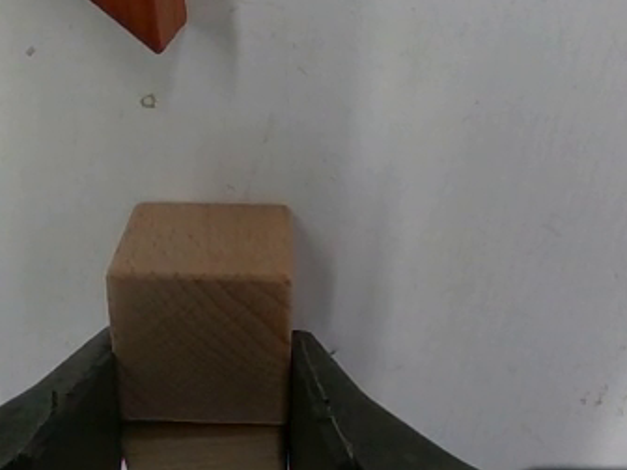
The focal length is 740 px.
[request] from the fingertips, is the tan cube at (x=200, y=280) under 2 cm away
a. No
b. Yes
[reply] a. No
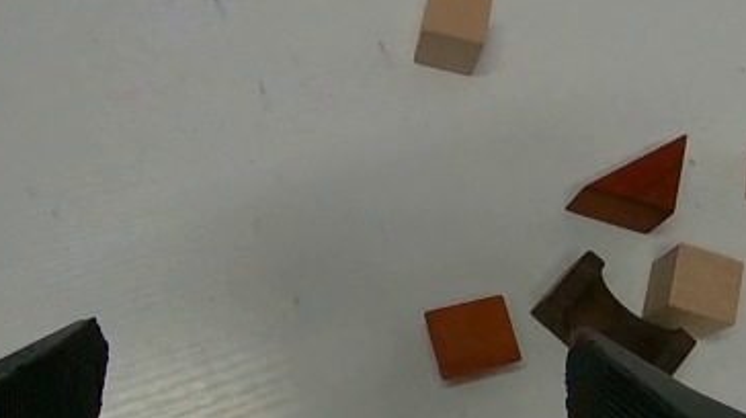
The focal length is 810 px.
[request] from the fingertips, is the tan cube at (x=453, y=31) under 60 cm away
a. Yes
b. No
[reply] a. Yes
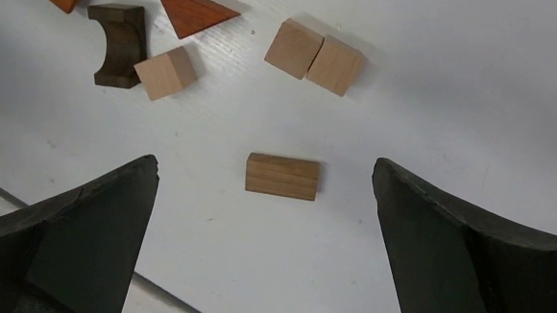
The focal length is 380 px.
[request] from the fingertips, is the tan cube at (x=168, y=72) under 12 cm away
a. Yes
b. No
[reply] b. No
